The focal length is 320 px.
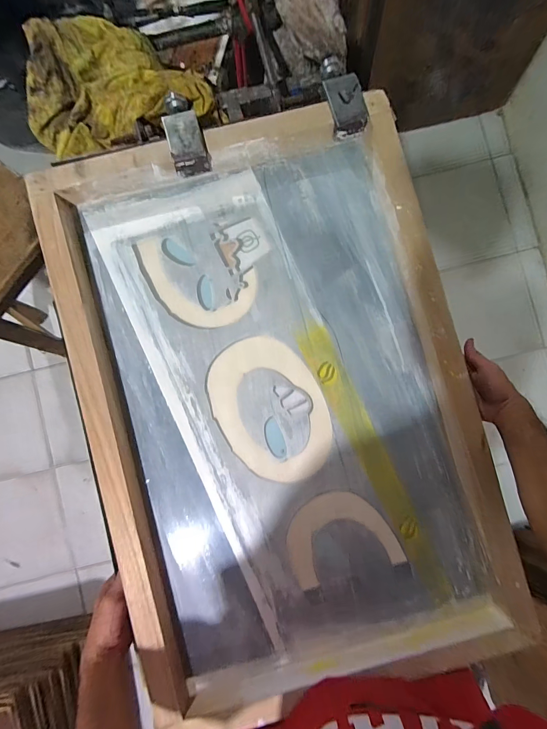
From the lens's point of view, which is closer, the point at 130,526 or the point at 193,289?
the point at 130,526

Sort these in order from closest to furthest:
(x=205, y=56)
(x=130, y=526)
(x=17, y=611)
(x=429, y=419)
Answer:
(x=130, y=526) < (x=429, y=419) < (x=205, y=56) < (x=17, y=611)

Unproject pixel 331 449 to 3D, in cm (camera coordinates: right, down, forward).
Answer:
(9.2, 13.9, 50.0)

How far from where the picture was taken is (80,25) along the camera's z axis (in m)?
0.542

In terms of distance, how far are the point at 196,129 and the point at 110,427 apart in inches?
18.47

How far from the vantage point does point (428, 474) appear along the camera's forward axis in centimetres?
49.9

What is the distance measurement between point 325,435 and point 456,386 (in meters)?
0.211

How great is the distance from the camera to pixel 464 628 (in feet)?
1.469

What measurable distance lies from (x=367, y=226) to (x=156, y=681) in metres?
0.756

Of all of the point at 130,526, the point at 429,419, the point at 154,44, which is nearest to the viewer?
the point at 130,526

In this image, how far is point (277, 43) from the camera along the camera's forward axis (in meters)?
0.648

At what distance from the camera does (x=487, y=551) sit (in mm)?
460

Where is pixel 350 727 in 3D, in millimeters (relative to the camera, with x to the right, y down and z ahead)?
(73, 345, 273)

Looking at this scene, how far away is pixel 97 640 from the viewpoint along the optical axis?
411 millimetres

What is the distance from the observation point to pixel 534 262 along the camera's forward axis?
132.9 centimetres

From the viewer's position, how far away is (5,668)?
86.6 cm

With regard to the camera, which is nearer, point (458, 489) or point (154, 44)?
point (458, 489)

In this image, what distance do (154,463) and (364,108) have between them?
0.644m

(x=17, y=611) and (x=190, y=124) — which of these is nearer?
(x=190, y=124)

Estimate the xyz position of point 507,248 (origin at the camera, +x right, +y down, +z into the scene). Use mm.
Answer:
(938, -452, 1310)

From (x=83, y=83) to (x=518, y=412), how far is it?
2.803ft

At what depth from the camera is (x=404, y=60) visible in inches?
44.57

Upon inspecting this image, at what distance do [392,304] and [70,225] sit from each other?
532 mm
